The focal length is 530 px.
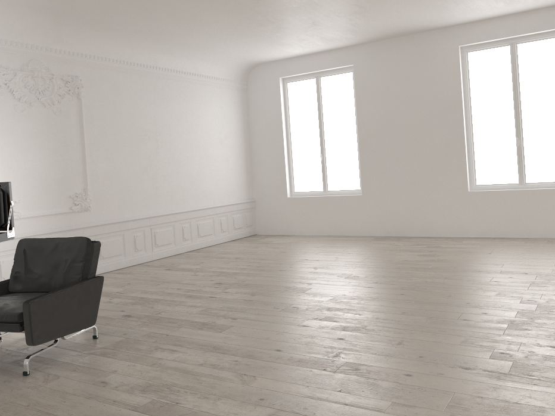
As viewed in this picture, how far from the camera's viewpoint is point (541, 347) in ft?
13.3

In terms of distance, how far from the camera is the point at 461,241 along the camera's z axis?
9.16 m

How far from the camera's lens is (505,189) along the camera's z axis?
30.7ft

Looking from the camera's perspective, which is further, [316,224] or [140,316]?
[316,224]

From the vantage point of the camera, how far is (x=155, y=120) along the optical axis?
30.9 feet

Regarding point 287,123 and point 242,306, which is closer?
point 242,306

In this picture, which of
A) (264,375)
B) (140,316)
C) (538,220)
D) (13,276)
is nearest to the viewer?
(264,375)

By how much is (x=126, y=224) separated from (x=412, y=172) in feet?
17.5

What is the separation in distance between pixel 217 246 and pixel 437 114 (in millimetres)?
4932

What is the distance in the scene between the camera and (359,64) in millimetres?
10362

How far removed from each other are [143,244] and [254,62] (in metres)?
4.75

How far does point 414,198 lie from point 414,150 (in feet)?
3.01

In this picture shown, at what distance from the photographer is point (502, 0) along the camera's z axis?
7946 mm

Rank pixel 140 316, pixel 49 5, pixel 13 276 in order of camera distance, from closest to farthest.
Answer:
pixel 13 276 < pixel 140 316 < pixel 49 5

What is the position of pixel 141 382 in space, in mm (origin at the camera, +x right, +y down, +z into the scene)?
(-977, 1254, 3870)

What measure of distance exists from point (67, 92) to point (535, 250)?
7.39 m

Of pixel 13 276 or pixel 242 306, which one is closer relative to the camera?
pixel 13 276

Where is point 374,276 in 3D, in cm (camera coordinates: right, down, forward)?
(124, 88, 684)

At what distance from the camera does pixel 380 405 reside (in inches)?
129

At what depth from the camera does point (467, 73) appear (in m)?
9.44

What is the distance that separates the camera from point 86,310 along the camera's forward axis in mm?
4697

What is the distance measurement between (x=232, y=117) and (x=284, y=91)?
4.18 ft

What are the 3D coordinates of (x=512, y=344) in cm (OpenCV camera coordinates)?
(181, 104, 415)
